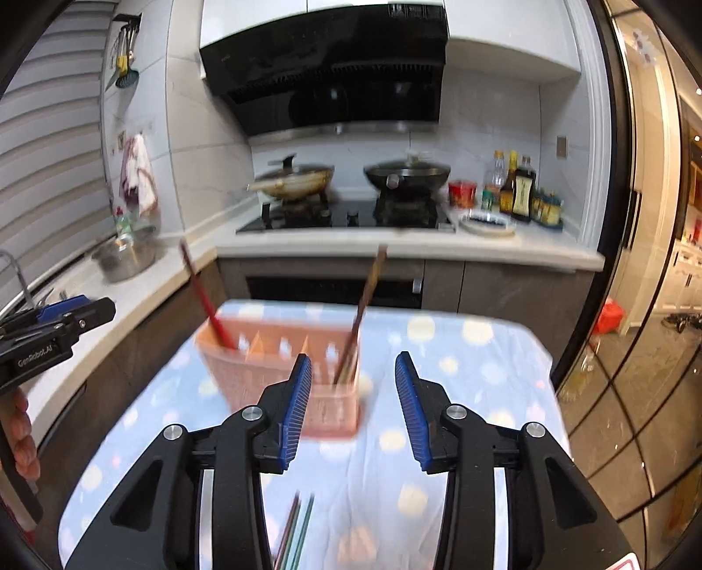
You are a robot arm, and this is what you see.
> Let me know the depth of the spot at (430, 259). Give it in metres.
0.745 m
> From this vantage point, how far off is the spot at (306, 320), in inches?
20.0 in
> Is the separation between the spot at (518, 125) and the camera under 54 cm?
Nope
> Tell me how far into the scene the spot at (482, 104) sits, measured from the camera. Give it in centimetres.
90.3 cm
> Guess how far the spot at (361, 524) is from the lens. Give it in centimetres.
21.4 cm
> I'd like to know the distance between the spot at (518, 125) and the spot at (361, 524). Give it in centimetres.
146.5 cm
